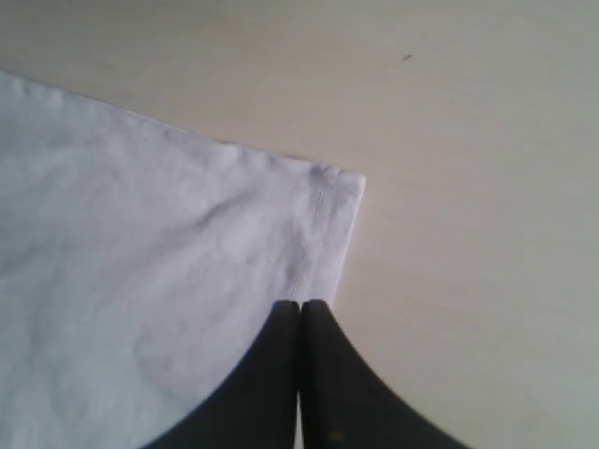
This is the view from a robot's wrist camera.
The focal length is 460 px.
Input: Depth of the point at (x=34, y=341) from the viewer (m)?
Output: 0.223
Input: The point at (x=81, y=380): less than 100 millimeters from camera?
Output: No.
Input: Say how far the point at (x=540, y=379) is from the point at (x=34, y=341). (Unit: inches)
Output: 9.3
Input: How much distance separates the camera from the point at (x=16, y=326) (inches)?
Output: 8.8
